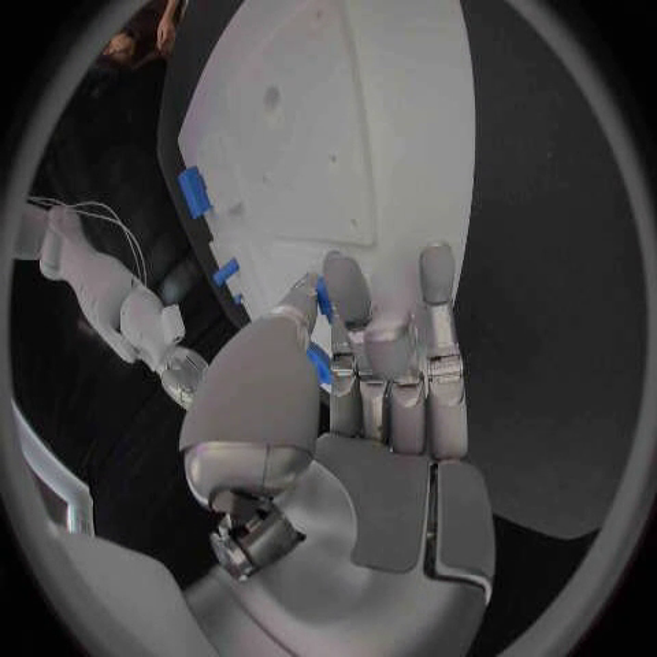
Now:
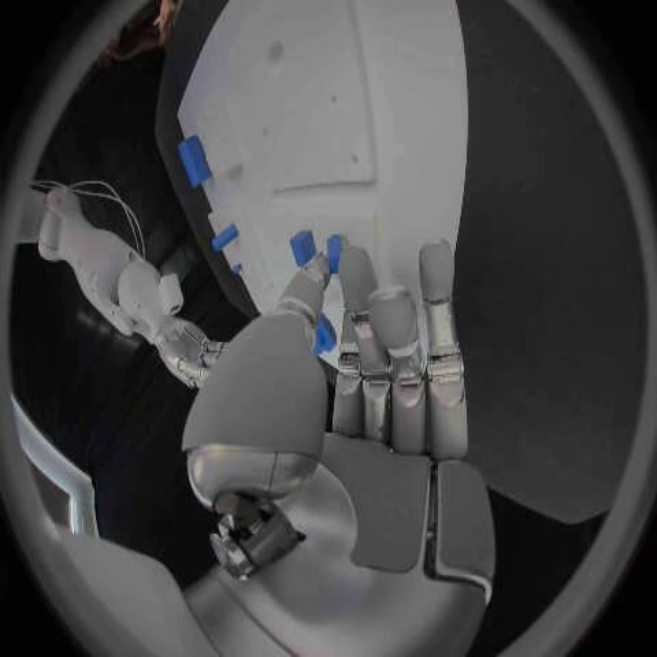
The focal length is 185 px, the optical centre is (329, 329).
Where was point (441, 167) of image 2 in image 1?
[441, 235]
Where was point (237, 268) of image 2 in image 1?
[239, 297]
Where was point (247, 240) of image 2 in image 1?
[248, 275]
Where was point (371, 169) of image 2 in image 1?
[371, 233]
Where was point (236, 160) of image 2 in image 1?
[235, 198]
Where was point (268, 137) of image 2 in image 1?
[268, 184]
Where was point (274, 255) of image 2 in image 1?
[275, 293]
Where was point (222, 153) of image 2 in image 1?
[222, 192]
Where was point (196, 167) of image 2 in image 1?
[196, 198]
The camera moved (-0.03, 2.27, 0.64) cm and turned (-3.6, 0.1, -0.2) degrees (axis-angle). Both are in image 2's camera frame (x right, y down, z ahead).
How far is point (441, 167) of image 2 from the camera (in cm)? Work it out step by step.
Same point in image 1: (441, 235)
Lens distortion: too large to triangulate
Depth ≈ 6.8 cm
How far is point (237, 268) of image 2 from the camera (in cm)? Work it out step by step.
Same point in image 1: (239, 297)
Lens distortion: too large to triangulate
Depth ≈ 29.2 cm
